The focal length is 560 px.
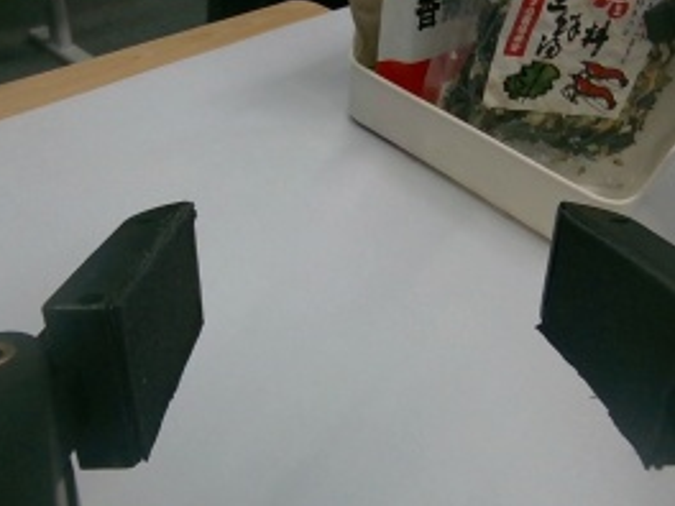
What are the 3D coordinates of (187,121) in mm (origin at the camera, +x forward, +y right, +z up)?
(406, -109, 96)

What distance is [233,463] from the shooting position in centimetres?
22.6

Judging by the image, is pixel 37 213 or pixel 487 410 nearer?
pixel 487 410

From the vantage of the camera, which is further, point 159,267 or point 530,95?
point 530,95

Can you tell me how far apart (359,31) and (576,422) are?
285 mm

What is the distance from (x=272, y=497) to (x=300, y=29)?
0.47 metres

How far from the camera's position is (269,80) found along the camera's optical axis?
470 millimetres

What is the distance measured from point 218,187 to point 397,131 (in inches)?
5.41

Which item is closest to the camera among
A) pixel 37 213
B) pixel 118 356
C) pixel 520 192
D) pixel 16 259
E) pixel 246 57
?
pixel 118 356

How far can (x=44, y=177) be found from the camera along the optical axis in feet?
1.10

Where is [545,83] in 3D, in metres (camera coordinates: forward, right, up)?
(0.368, 0.137, 0.112)

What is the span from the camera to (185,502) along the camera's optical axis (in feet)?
0.70

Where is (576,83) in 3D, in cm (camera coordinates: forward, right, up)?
(36.7, 15.7, 11.2)

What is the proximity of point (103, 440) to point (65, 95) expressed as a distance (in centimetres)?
42.0

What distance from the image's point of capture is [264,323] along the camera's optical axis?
0.928 ft

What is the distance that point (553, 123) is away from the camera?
15.14 inches

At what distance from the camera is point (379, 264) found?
32.8cm

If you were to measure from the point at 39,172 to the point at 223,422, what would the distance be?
0.676 ft

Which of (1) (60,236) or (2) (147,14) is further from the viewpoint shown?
(2) (147,14)

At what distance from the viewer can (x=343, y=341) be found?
28.3 cm

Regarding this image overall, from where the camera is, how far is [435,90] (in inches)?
15.52

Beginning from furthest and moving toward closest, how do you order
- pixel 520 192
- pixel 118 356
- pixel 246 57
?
pixel 246 57 → pixel 520 192 → pixel 118 356
